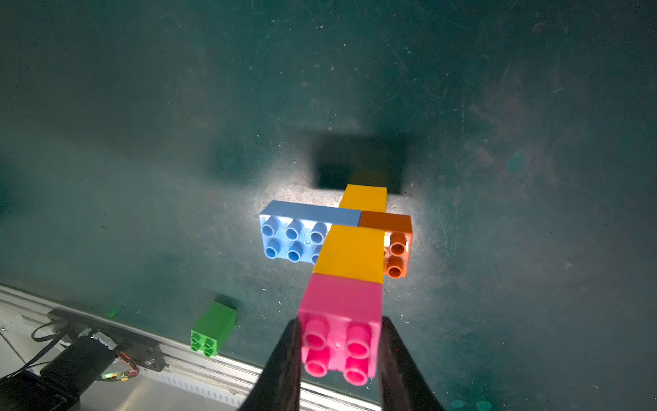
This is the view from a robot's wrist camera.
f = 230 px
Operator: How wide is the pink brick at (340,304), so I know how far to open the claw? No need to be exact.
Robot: About 3 cm across.
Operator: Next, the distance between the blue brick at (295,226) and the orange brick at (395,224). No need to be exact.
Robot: Roughly 6 cm.
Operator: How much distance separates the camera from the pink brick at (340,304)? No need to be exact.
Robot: Close to 9 cm.
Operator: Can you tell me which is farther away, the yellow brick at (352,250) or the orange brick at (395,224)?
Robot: The orange brick is farther.
